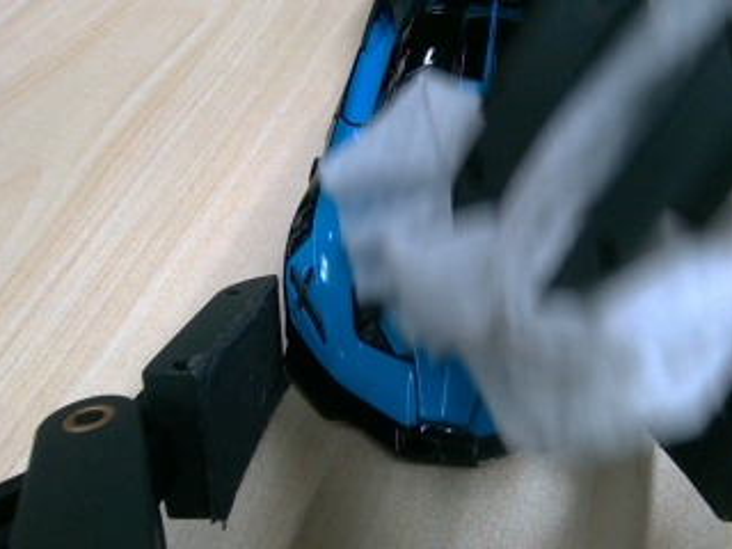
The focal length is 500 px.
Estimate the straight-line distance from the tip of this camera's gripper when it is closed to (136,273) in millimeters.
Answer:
74

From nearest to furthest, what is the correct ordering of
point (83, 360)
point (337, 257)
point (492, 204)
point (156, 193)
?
point (492, 204), point (337, 257), point (83, 360), point (156, 193)

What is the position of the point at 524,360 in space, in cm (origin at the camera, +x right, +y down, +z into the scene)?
(2.1, 1.1, 6.4)

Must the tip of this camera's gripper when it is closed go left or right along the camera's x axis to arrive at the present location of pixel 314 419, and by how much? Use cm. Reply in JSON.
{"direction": "left", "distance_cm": 2.9}

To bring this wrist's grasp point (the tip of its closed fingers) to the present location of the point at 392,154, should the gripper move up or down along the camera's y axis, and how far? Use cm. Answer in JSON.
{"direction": "up", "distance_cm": 2.6}

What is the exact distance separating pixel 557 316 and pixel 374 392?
33 millimetres

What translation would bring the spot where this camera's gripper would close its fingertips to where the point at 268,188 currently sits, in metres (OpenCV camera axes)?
(-0.044, -0.030, 0.019)

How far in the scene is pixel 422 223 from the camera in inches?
2.72

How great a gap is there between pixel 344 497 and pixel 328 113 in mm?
101

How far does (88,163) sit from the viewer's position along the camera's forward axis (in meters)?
0.140

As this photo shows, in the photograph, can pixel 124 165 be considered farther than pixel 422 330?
Yes

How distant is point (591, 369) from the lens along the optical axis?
0.194 feet

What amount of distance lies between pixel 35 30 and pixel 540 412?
19.3 centimetres

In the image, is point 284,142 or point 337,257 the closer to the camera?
point 337,257

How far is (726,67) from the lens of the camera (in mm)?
51

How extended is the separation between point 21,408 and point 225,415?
0.216ft

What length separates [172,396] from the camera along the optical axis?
0.064 metres

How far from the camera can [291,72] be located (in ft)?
0.498

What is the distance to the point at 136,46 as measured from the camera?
0.162 meters

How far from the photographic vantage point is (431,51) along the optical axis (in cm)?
9.5

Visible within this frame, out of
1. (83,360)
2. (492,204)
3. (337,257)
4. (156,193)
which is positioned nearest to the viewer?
(492,204)

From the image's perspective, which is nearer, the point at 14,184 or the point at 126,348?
the point at 126,348

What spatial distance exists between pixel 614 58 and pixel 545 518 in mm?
79

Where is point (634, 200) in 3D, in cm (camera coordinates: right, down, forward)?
(3.3, -0.9, 5.8)

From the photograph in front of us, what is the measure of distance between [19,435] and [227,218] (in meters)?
0.063

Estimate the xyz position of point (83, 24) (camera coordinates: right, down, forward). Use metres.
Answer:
(-0.092, -0.082, 0.169)

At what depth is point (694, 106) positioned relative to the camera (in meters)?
0.054
